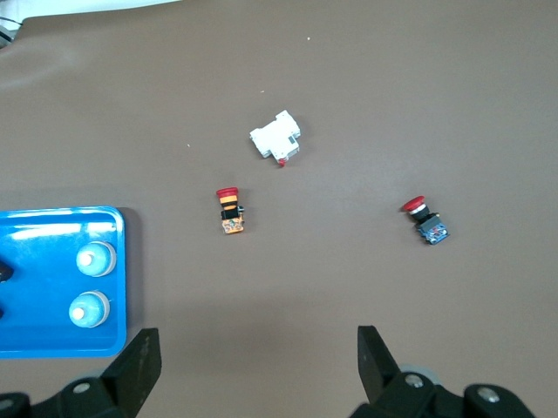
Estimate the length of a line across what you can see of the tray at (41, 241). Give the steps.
Real span ~ 26.5 cm
Edges: (61, 208), (63, 357)
Span in the image = sqrt((63 - 61)**2 + (357 - 208)**2) = 149 px
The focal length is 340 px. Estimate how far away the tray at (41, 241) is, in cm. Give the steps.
Depth = focal length * real span / span in the image = 340 * 26.5 / 149 = 60.5 cm
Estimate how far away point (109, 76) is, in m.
0.643
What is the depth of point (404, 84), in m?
0.588
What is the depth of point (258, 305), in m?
0.591
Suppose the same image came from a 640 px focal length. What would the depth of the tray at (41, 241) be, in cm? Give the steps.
Depth = focal length * real span / span in the image = 640 * 26.5 / 149 = 113.8 cm
